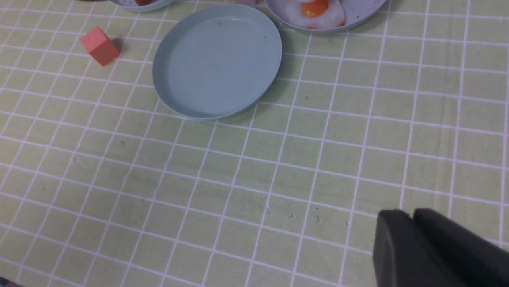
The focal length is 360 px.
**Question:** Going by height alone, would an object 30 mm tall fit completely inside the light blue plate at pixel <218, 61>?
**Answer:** no

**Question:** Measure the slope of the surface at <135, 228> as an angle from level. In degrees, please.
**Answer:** 0 deg

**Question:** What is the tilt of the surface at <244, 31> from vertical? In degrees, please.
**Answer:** 87 deg

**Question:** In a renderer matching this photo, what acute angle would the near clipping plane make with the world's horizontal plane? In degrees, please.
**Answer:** 27 deg

